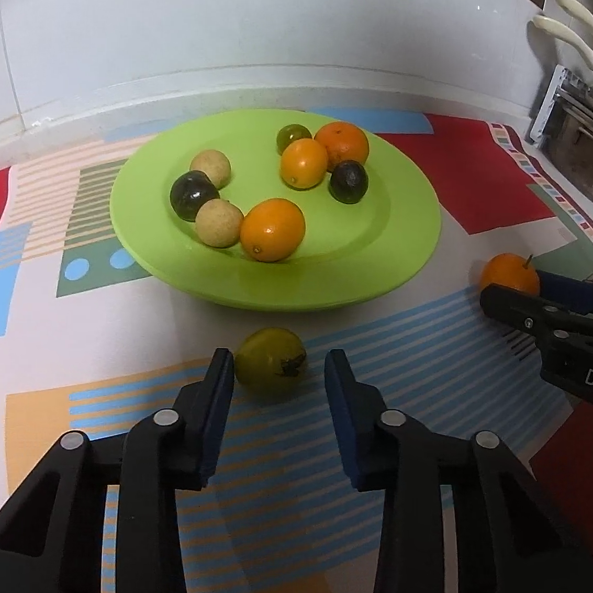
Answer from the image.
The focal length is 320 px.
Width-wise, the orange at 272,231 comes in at 3 centimetres.
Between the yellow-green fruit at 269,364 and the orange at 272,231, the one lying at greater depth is the orange.
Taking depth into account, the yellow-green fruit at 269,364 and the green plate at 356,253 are 9 centimetres apart.
